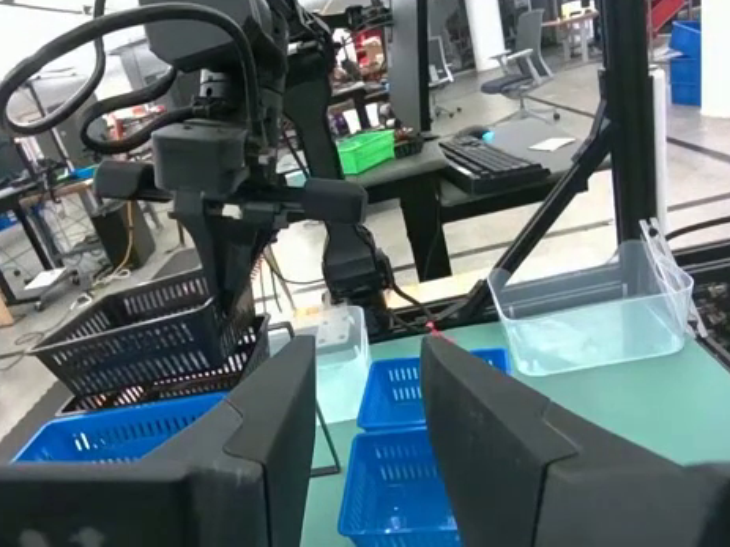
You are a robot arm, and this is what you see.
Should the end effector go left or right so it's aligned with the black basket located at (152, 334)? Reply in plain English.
To line up with the black basket located at (152, 334), the gripper must shift left.
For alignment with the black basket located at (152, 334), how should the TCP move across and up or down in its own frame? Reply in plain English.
The sideways and vertical offset from the gripper's axis to the black basket located at (152, 334) is 13.9 cm left and 12.1 cm down.
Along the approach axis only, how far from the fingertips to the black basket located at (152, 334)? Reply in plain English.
The fingertips would draw level with the black basket located at (152, 334) after a forward move of 24.4 cm.
